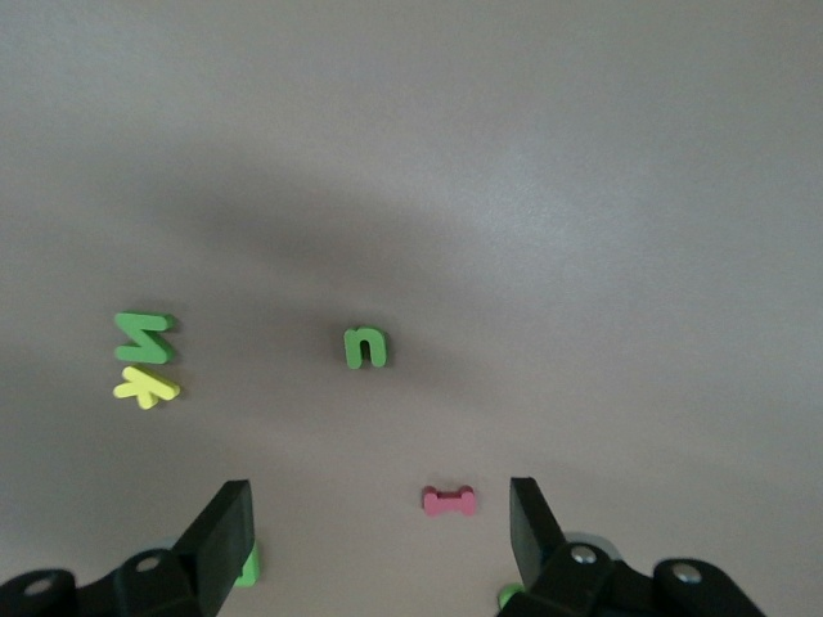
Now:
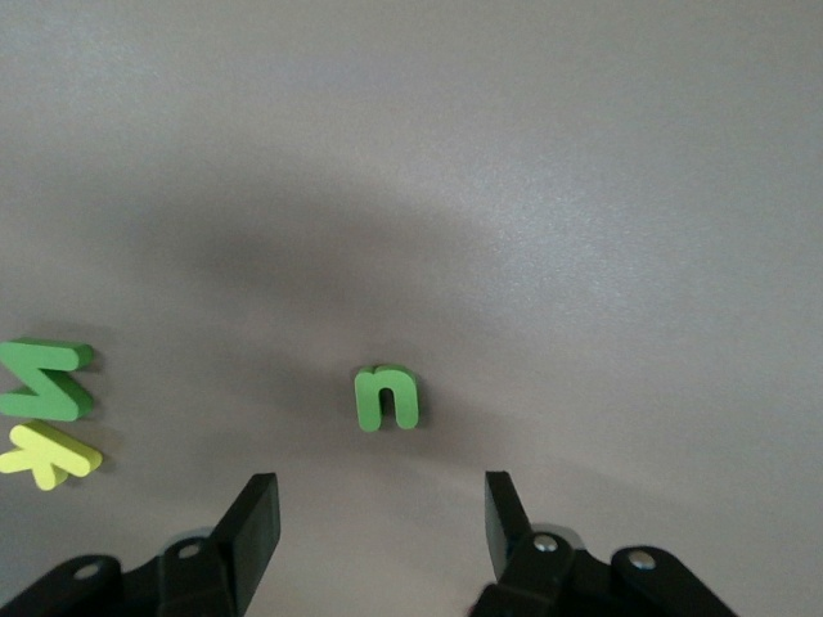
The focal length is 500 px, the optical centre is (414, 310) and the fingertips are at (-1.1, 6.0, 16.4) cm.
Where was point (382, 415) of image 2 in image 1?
[362, 358]
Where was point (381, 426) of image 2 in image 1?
[361, 365]
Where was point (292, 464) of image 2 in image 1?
[306, 391]
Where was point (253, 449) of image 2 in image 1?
[280, 382]
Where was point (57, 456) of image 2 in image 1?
[152, 387]
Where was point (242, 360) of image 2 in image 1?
[270, 322]
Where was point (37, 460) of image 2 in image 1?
[140, 389]
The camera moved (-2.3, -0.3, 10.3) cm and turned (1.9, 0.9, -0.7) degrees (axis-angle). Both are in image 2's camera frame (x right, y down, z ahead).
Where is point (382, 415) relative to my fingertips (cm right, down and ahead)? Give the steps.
In image 1: (362, 358)
Lens distortion: small
With the camera's turn undone = (362, 358) rotated by (-1.9, -0.9, 0.7) degrees = (353, 374)
Shift in y = 374 - 415 = -41 px
Pixels from centre = 374 - 310 = 64 px
Depth = (focal length * move down - pixels from centre * move ahead) / shift = (500 * (-0.3) - 64 * 10.3) / (-41) = (-150 - 659.2) / (-41) = -809.2 / (-41) = 19.7 cm
Right of the camera = (x - centre x) * depth / focal length = (382 - 414) * 19.7 / 500 = -1.3 cm
Down from the camera = (y - centre y) * depth / focal length = (415 - 310) * 19.7 / 500 = 4.1 cm
Offset = (right, down, depth) - fingertips = (-1.3, 4.1, 19.7) - (-1.1, 6.0, 16.4) = (-0.2, -1.9, 3.3) cm
Between the fingers? no
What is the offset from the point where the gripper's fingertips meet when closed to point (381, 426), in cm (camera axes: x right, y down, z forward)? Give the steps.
In image 1: (361, 365)
Lens distortion: small
With the camera's turn undone = (361, 365) rotated by (-1.9, -0.9, 0.7) degrees = (352, 381)
Shift in y = 381 - 426 = -45 px
Pixels from centre = 381 - 310 = 71 px
Depth = (focal length * move down - pixels from centre * move ahead) / shift = (500 * (-0.3) - 71 * 10.3) / (-45) = (-150 - 731.3) / (-45) = -881.3 / (-45) = 19.6 cm
Right of the camera = (x - centre x) * depth / focal length = (381 - 414) * 19.6 / 500 = -1.3 cm
Down from the camera = (y - centre y) * depth / focal length = (426 - 310) * 19.6 / 500 = 4.5 cm
Offset = (right, down, depth) - fingertips = (-1.3, 4.5, 19.6) - (-1.1, 6.0, 16.4) = (-0.2, -1.5, 3.2) cm
Between the fingers? no
